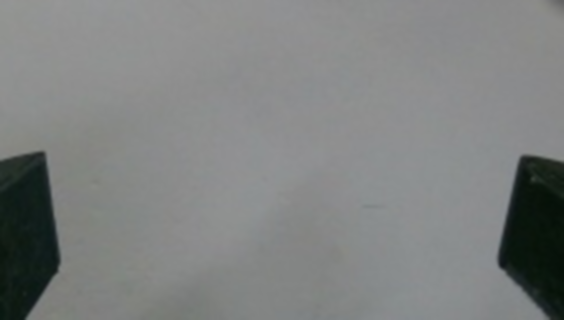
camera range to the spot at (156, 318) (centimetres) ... 14
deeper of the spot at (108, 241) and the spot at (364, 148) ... spot at (364, 148)
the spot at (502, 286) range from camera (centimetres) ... 17
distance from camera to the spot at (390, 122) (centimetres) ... 20
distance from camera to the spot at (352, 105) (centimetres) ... 20
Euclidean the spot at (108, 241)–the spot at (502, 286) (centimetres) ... 13
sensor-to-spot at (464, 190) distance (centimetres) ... 19
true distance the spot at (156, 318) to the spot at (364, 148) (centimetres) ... 10
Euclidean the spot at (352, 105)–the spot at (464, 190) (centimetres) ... 5
